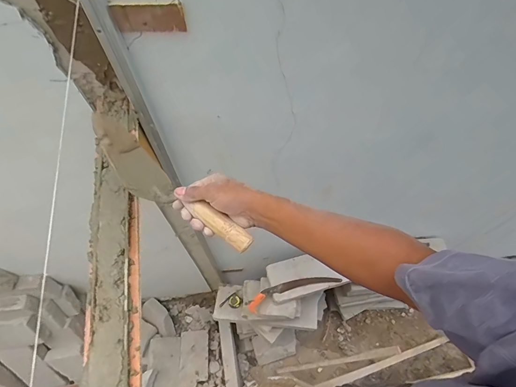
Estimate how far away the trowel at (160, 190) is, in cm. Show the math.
Opposite edges: (91, 119), (245, 252)
Real size: about 31.1 cm
Size in pixels = sqrt((245 - 91)^2 + (252 - 119)^2) = 203 px
Focal length: about 310 px
Distance = focal length * real size / size in pixels = 310 * 31.1 / 203 = 47.5 cm
